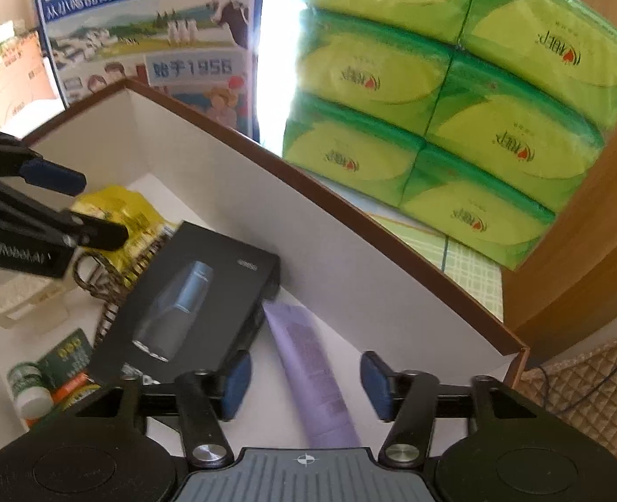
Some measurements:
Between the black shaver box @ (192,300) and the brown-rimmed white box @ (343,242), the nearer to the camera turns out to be the brown-rimmed white box.
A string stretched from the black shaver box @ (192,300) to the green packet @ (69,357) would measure 0.127 m.
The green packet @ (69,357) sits 0.197 m from the camera.
